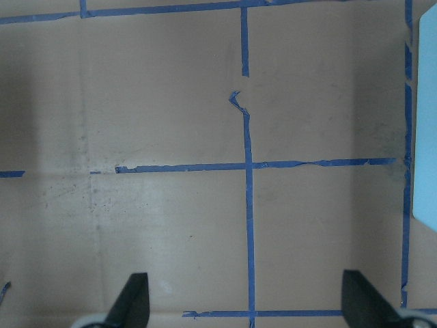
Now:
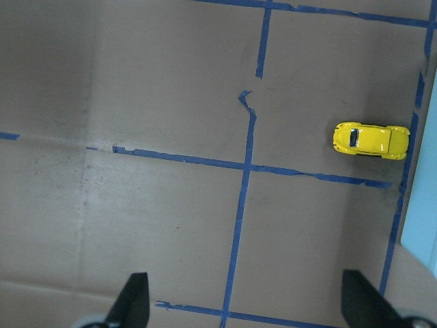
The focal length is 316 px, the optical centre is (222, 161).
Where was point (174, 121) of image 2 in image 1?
[170, 133]
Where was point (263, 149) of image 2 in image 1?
[261, 145]
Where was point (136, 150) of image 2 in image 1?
[138, 167]
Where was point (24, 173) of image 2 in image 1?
[34, 208]
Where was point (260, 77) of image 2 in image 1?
[247, 76]
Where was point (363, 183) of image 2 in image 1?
[367, 162]
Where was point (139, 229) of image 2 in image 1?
[154, 243]
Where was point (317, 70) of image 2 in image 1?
[302, 58]
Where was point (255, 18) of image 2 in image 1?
[232, 19]
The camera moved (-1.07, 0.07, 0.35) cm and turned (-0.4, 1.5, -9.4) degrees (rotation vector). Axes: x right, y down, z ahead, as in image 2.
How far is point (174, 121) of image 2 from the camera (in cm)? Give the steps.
Match in image 1: (170, 133)
Lens distortion: small
With the camera's turn undone = (170, 133) rotated by (0.4, -1.5, 9.4) degrees = (167, 122)
Parallax in x = 167 - 174 = -7 px, too small to triangulate
Depth ≈ 48.2 cm
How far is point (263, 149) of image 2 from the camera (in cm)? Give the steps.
Match in image 1: (261, 145)
Lens distortion: small
With the camera's turn undone = (261, 145) rotated by (0.4, -1.5, 9.4) degrees = (255, 149)
Parallax in x = 255 - 263 = -8 px, too small to triangulate
Depth ≈ 48.2 cm
